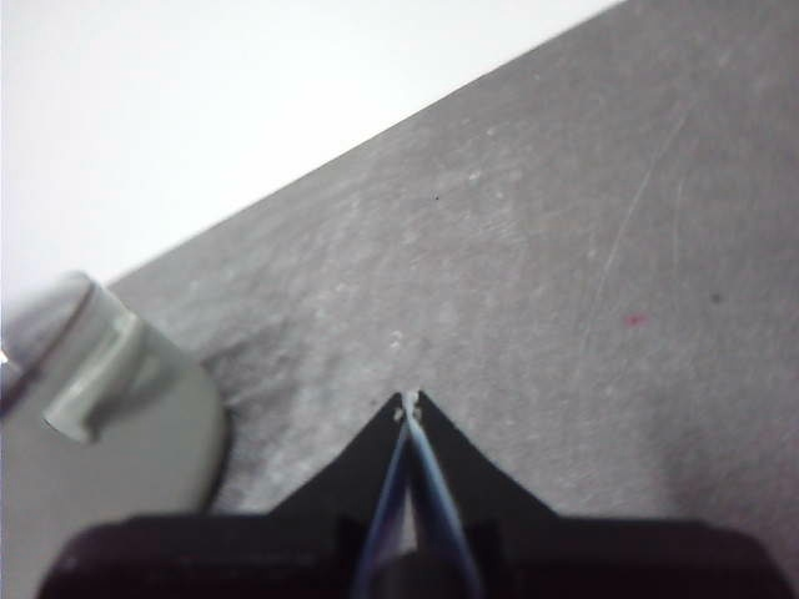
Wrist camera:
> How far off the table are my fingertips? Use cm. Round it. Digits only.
12
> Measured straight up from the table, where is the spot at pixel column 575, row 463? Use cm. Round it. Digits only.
0
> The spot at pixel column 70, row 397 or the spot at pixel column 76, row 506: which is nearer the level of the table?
spot at pixel column 76, row 506
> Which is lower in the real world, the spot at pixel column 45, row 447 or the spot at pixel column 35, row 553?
spot at pixel column 35, row 553
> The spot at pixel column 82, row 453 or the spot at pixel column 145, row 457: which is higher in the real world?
spot at pixel column 82, row 453
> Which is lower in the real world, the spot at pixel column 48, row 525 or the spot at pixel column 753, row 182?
spot at pixel column 753, row 182
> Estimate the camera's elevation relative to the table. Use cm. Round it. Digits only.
21
